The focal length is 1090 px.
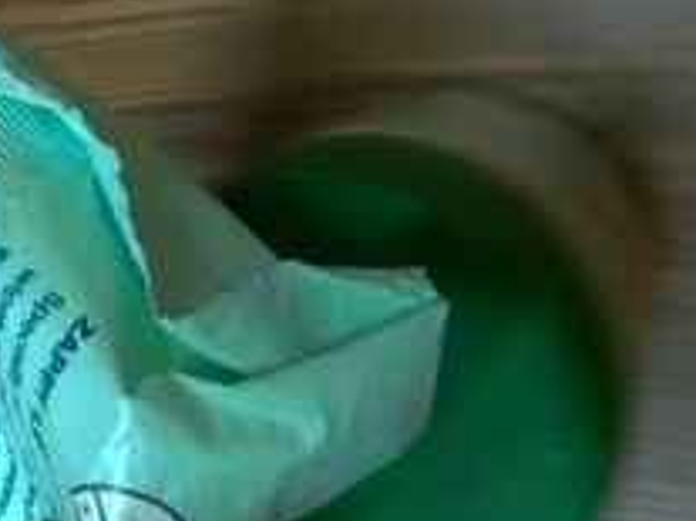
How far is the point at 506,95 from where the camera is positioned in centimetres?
19.9

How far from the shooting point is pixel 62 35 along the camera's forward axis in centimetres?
22.3

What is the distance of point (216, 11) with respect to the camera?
0.212 m

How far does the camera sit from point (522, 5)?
195 millimetres

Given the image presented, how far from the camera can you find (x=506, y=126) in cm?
19.8

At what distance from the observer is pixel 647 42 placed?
191 millimetres

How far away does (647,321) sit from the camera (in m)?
0.202

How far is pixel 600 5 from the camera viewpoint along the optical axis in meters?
0.191
